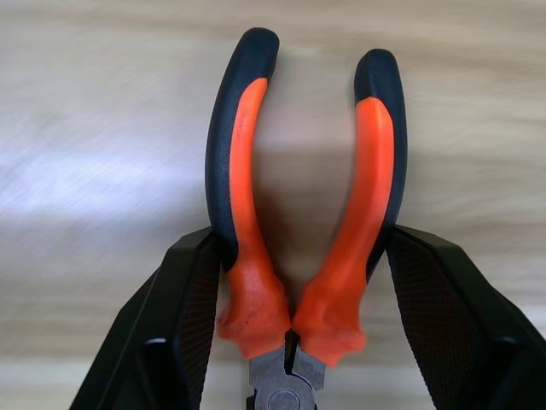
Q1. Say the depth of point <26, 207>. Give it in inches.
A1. About 3.9 inches.

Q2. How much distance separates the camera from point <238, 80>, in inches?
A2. Depth: 3.4 inches.

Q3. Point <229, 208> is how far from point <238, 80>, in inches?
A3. Best guess: 1.3 inches.

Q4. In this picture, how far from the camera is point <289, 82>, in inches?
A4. 4.1 inches or so.

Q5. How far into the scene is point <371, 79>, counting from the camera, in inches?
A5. The depth is 3.6 inches.

